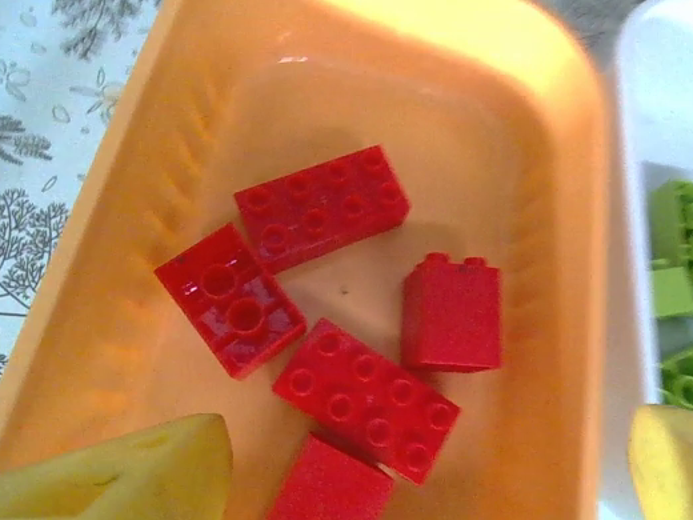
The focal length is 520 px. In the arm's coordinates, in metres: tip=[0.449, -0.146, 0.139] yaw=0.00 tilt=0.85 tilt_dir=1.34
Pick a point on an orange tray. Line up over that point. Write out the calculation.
Orange tray: pixel (148, 99)
Where the gripper would land: (357, 441)
Gap right in the picture ≈ -0.076 m
Gap up in the picture ≈ 0.101 m
Picture right, in the arm's axes = (cos(yaw), sin(yaw)) = (cos(0.00), sin(0.00)) = (1.000, 0.000)
Picture up, in the arm's axes = (-sin(yaw), cos(yaw)) = (0.000, 1.000)
Move = gap right × picture right + gap up × picture up = -0.076 × (1.000, 0.000) + 0.101 × (0.000, 1.000) = (-0.076, 0.101) m
New position = tip + move = (0.449, -0.146) + (-0.076, 0.101) = (0.373, -0.045) m
Length of the move = √((-0.076)² + 0.101²) = 0.126 m
Lined up already (within 0.02 m)? 0.126 ≥ 0.02, so no
